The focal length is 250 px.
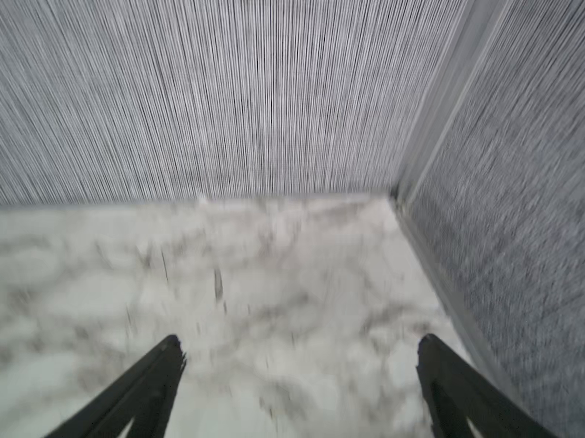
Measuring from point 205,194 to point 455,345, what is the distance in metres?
0.416

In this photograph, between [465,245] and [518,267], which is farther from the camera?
[465,245]

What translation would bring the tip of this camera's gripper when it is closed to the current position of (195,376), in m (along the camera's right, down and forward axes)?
(-0.103, 0.101, 0.161)

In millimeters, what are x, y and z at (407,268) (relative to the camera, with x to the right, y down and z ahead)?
(167, 66, 350)

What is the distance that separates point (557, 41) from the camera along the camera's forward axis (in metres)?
0.231

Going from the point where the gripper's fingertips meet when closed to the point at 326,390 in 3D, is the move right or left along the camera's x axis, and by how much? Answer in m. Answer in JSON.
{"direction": "right", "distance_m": 0.031}

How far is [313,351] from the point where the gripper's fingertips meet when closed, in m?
0.201

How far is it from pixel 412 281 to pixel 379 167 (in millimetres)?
213

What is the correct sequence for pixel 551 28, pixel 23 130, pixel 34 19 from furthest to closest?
pixel 23 130 > pixel 34 19 > pixel 551 28

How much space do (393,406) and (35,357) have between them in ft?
1.198

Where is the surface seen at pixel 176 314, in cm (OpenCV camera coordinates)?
(-13.6, 10.4, 29.7)

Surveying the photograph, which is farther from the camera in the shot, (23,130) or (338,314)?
(23,130)

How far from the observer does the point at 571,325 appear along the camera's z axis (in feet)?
0.781

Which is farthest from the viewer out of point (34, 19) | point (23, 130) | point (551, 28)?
point (23, 130)

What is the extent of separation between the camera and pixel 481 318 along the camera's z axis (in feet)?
1.117

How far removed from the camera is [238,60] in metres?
0.329

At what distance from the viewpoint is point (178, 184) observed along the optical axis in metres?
0.439

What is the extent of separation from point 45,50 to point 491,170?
57.8 centimetres

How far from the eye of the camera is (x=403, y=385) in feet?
0.843

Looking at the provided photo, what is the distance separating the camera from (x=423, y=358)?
9.1 centimetres

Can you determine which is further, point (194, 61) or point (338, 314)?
point (194, 61)

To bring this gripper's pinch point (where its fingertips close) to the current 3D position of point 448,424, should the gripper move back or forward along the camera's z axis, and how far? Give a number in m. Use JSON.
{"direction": "back", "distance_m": 0.017}

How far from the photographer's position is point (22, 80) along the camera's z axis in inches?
12.77

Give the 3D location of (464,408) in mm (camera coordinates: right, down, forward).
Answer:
(50, 51, 70)

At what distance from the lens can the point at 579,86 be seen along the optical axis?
217 mm

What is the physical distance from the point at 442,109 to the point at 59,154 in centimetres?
59.5

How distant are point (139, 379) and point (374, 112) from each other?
418 millimetres
